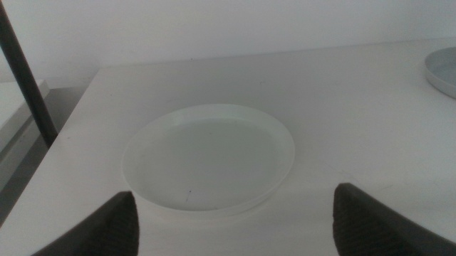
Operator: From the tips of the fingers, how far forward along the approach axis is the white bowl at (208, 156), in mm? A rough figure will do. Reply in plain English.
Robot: 230 mm forward.
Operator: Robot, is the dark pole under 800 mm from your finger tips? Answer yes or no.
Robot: yes
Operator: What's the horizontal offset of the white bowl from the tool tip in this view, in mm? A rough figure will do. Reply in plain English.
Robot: About 27 mm to the left, I think.
